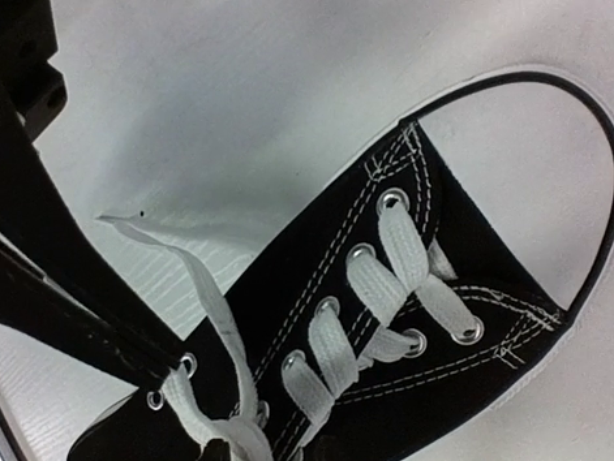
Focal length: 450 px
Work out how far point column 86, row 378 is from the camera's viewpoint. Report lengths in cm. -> 19.3
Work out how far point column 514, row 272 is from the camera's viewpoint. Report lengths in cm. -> 11.0
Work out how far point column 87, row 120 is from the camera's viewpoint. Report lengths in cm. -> 19.8
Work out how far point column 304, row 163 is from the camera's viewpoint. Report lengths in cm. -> 16.6
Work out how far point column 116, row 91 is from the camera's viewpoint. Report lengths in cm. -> 19.3
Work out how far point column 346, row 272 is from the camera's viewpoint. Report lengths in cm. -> 11.8
